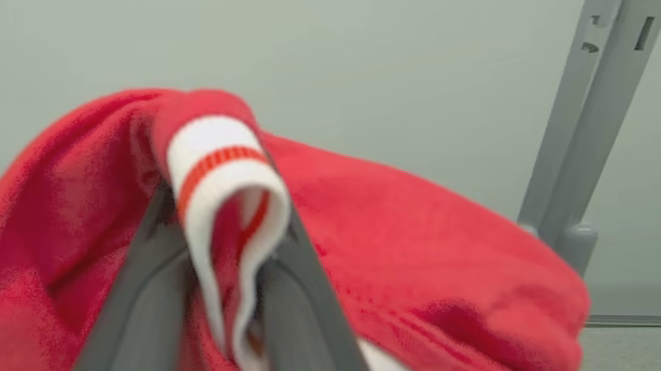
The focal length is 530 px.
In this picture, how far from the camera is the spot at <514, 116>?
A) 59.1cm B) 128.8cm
A
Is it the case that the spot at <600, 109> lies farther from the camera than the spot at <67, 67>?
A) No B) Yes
B
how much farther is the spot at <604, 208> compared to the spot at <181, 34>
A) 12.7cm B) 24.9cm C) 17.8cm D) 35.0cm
C
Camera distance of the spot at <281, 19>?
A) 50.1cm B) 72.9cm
A
